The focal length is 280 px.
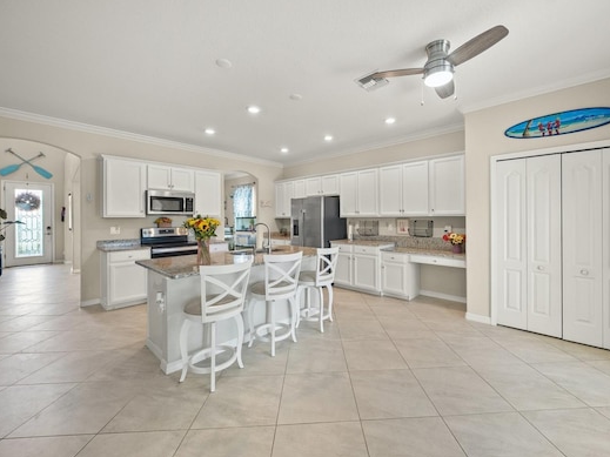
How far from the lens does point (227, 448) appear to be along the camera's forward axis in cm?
170

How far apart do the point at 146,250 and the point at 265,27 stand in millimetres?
3762

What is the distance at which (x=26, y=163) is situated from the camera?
8.79m

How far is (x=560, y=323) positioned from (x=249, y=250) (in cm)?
365

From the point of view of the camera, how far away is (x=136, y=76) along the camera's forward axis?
291 centimetres

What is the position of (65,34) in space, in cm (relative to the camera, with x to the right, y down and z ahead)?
(-178, -147, 228)

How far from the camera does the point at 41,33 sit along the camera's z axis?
2286 millimetres

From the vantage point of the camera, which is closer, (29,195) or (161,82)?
(161,82)

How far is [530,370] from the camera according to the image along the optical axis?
225cm

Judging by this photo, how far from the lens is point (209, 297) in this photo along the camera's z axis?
8.77ft

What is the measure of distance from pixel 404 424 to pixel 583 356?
6.88 ft

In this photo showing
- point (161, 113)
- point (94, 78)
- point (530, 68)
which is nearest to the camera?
point (530, 68)

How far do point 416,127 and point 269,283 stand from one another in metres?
3.29

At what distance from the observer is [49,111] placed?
3.95 metres

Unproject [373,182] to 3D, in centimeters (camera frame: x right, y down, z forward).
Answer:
(128, -84, 498)

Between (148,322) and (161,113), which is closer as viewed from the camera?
(148,322)

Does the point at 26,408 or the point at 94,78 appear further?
the point at 94,78

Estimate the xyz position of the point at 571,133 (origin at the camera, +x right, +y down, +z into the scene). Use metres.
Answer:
(2.77, -0.99, 2.61)

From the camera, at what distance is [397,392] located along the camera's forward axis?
2.09 meters

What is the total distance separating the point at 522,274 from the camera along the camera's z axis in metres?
3.00

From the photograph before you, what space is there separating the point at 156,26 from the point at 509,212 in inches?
150

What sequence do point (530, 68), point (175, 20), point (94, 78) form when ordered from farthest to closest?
1. point (94, 78)
2. point (530, 68)
3. point (175, 20)

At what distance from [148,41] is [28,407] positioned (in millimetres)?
2822
